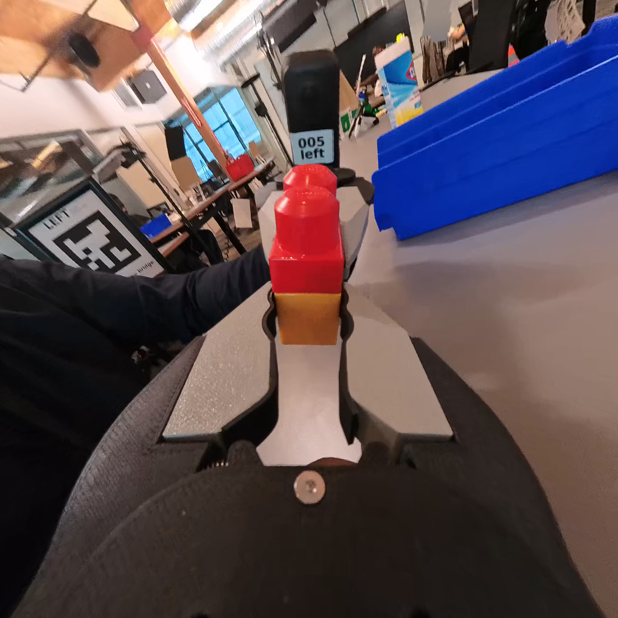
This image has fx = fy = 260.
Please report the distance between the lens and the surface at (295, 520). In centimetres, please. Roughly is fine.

About 5 centimetres from the camera.

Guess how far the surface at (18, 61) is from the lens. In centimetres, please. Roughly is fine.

It's about 325 centimetres away.

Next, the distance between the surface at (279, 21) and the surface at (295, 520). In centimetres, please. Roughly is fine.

About 180 centimetres apart.

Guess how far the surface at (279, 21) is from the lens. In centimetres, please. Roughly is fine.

The surface at (279, 21) sits about 120 centimetres away.

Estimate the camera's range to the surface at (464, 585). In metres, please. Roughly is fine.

Looks like 0.04 metres.

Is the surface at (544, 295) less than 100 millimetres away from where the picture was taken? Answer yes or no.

No.

